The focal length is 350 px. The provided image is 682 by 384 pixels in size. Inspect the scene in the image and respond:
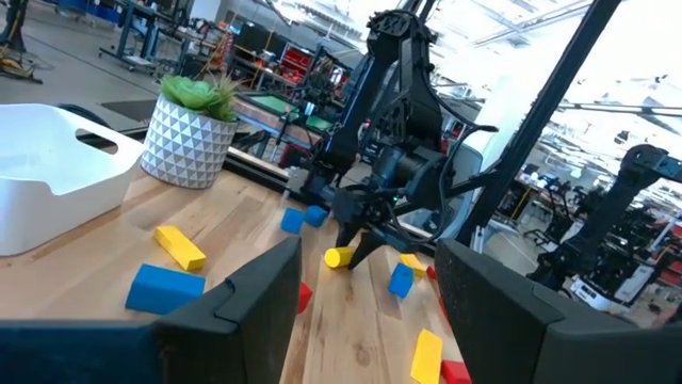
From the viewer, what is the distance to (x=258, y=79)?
462.4cm

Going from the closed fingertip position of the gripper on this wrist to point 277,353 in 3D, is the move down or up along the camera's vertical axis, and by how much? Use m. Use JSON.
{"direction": "down", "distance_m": 0.017}

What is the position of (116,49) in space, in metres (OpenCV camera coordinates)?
(-3.426, -2.201, 5.166)

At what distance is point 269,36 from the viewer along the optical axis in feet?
15.238

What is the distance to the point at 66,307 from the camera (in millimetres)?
288

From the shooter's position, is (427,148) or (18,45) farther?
(18,45)

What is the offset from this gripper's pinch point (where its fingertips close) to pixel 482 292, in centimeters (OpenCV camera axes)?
(2.3, 0.4, -2.9)

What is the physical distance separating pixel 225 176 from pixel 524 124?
0.640m

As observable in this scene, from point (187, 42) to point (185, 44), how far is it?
3.5 cm

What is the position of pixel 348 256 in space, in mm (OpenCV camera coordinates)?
(9, 99, 562)

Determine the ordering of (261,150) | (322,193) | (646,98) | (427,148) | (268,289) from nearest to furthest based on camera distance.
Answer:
(268,289), (427,148), (322,193), (261,150), (646,98)

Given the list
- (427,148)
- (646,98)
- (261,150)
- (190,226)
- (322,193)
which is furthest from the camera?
(646,98)

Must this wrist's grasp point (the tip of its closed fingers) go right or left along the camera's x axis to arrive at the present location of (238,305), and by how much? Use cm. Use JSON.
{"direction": "left", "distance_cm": 3.0}

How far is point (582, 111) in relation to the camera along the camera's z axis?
4521mm

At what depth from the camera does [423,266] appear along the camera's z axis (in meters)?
0.730

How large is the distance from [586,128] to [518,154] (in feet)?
15.780

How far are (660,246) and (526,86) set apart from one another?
2.136 meters

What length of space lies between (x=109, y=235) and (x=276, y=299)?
0.405 m

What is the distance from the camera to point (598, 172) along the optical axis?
177.39 inches

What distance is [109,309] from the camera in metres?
0.303

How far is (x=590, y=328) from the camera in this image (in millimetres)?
58

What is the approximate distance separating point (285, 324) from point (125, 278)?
1.093 ft

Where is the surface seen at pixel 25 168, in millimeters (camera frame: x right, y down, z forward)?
(-400, -34, 429)

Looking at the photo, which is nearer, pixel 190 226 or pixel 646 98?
pixel 190 226

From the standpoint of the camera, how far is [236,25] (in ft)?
15.186

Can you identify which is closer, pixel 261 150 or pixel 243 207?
pixel 243 207

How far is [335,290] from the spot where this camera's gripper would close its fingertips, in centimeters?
40.3
